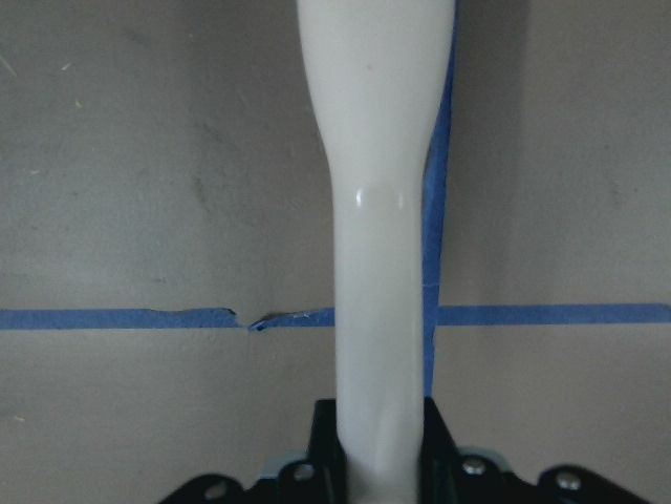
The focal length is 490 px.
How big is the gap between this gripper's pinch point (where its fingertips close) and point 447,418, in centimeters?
8.7

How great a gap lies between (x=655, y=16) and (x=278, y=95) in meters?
0.133

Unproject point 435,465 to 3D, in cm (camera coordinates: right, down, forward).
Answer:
(2.5, 5.4, 12.4)

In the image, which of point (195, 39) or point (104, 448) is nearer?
point (195, 39)

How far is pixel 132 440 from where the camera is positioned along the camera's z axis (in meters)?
0.242

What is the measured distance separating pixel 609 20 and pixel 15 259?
24.6cm

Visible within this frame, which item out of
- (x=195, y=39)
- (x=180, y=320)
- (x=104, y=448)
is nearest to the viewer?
(x=195, y=39)

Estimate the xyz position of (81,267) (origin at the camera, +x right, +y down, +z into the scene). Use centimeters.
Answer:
(-10.8, 0.6, 20.5)

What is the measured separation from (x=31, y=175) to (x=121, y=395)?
0.108 metres

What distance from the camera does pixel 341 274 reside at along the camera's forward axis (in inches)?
4.87

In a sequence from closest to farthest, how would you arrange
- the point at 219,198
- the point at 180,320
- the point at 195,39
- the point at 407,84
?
the point at 407,84
the point at 195,39
the point at 219,198
the point at 180,320

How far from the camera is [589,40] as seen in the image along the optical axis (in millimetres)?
168

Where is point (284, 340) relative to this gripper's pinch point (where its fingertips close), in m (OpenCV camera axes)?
(-0.036, -0.019, 0.058)

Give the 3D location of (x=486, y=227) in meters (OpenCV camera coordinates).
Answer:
(0.060, -0.011, 0.196)

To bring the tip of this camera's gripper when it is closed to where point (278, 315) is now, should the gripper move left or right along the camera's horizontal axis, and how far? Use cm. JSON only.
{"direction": "left", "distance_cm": 3.8}

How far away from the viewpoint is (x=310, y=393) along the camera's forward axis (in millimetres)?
230

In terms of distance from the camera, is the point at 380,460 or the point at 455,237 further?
the point at 455,237

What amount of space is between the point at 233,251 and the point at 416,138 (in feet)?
0.349

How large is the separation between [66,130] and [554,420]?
24.8cm

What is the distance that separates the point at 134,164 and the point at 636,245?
20.3 centimetres

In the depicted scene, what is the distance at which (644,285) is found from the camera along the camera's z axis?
20.5cm

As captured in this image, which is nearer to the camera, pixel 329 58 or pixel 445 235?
pixel 329 58

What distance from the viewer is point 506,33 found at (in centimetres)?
16.7

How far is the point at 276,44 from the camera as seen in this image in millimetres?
170

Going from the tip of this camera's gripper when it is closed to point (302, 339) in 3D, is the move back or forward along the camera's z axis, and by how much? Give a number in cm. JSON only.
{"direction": "forward", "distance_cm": 5.8}

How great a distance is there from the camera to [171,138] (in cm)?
18.3

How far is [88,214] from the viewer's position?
19.6 cm
